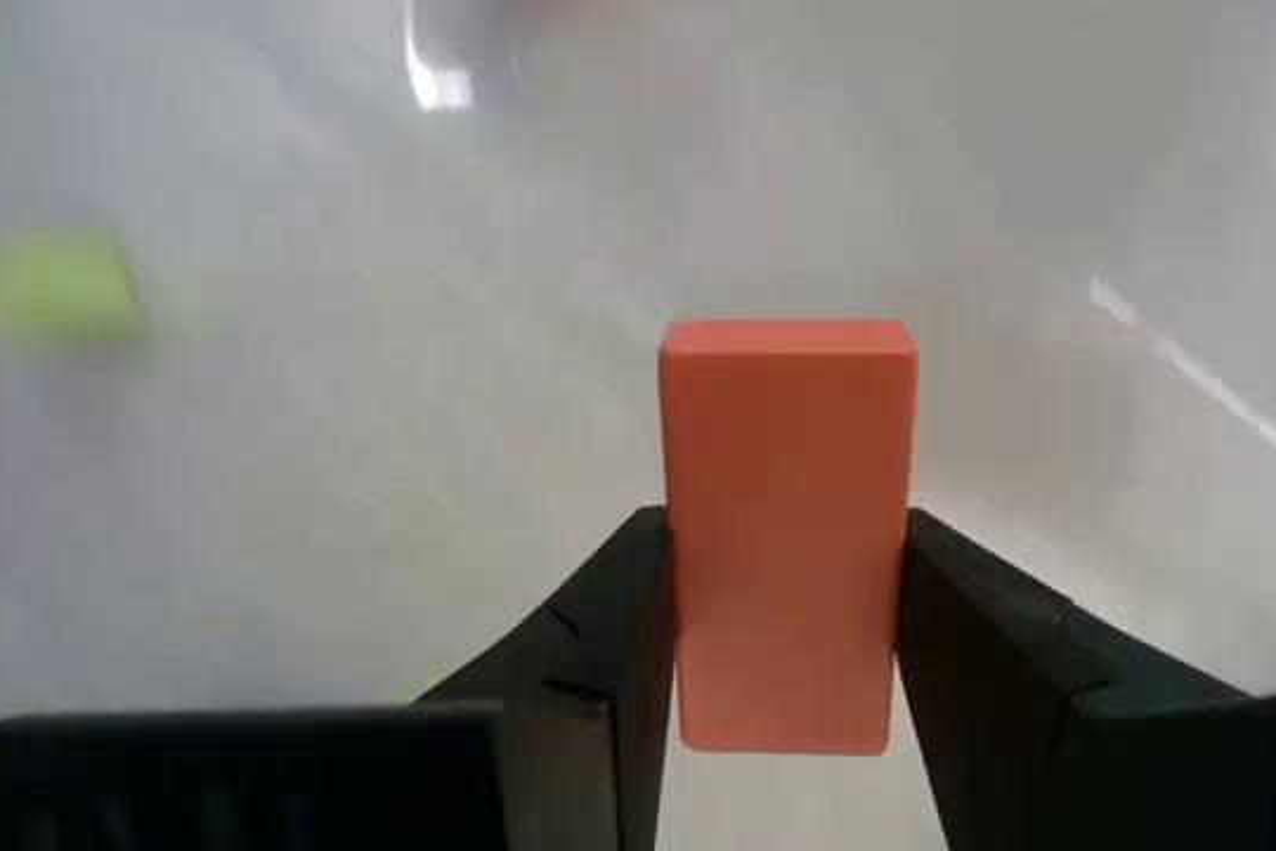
Operator: Tell me how wide the oblong orange-red block seen at (785, 391) is. I need it in inches. A rough figure will do. Digits only.
Robot: 1
Operator: For the oblong orange-red block seen at (785, 391) and the yellow-green block seen at (50, 273), whose distance to the camera is larger?
Robot: yellow-green block
